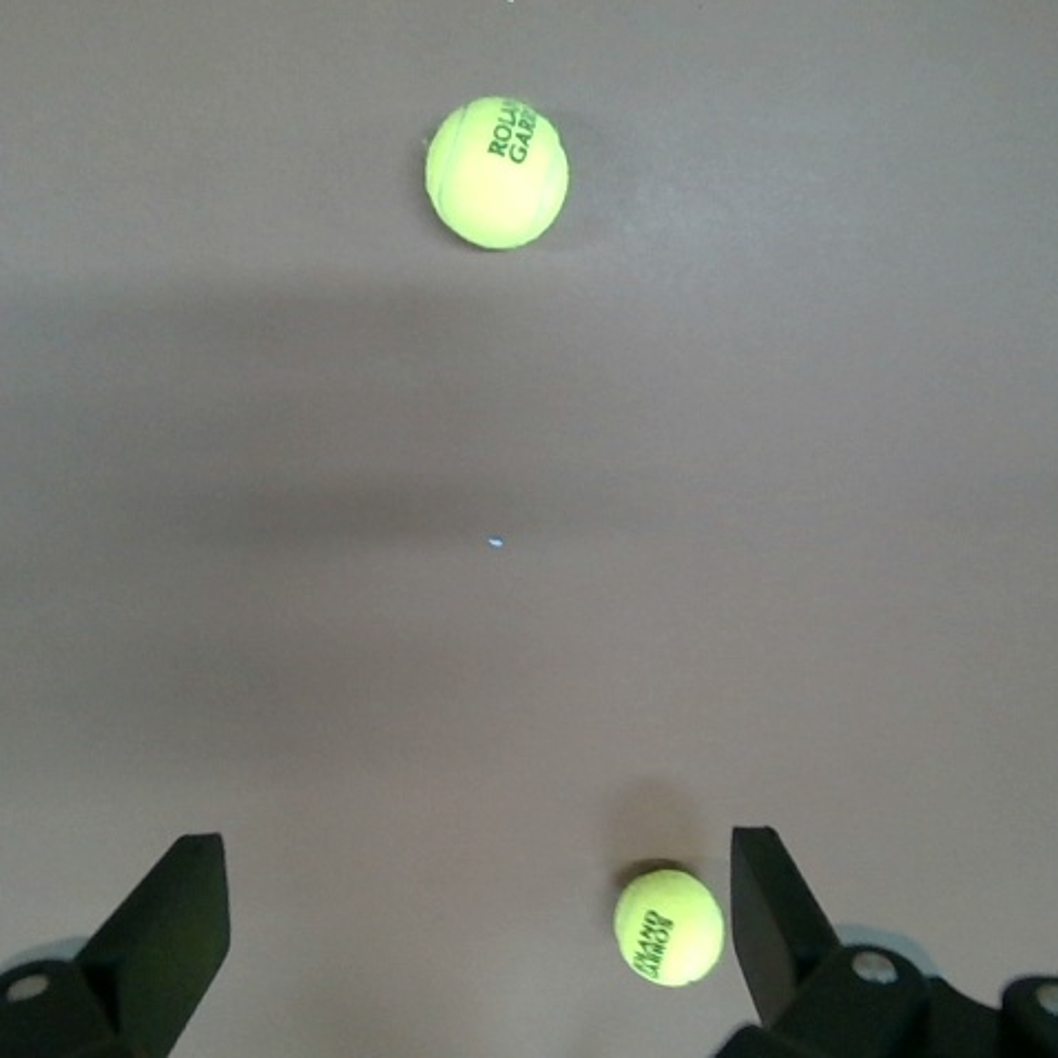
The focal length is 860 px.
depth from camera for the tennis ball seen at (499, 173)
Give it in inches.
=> Around 15.3 in.
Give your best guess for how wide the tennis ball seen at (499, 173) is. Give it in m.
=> Around 0.065 m.
